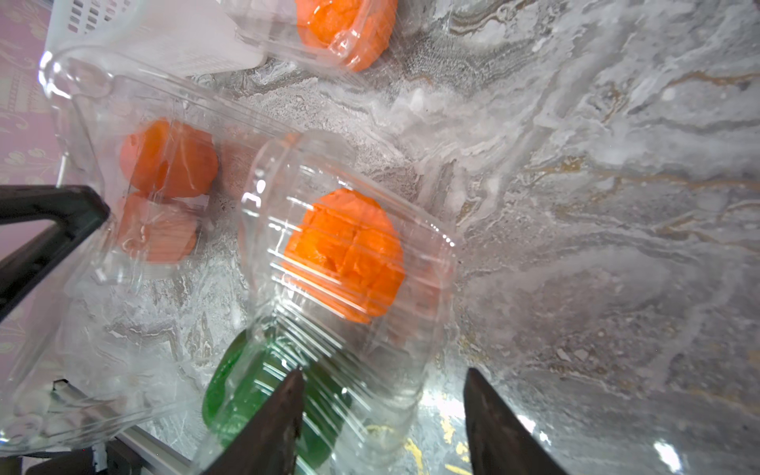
If someone denied that the bright orange seen at (325, 17) is nearer the camera than the lumpy orange fruit seen at (167, 160), would they be wrong or right?
=> wrong
Which way do you tap the lumpy orange fruit seen at (167, 160), left or right in this view, to open the gap between it and the bright orange seen at (325, 17)?
=> left
Trimming the image from the bottom edge upward, which of the bright orange seen at (325, 17) or the lumpy orange fruit seen at (167, 160) stays visible longer?
=> the bright orange
When the lumpy orange fruit seen at (167, 160) and the bright orange seen at (325, 17) are slid together sideways, which edge of the bright orange seen at (325, 17) makes contact, left or right?
=> left
